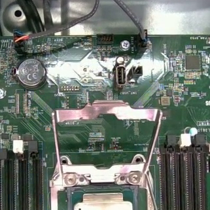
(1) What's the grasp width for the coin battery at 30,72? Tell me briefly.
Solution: Looks like 0.022 m.
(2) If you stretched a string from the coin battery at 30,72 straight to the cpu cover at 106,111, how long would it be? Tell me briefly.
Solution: 0.079 m
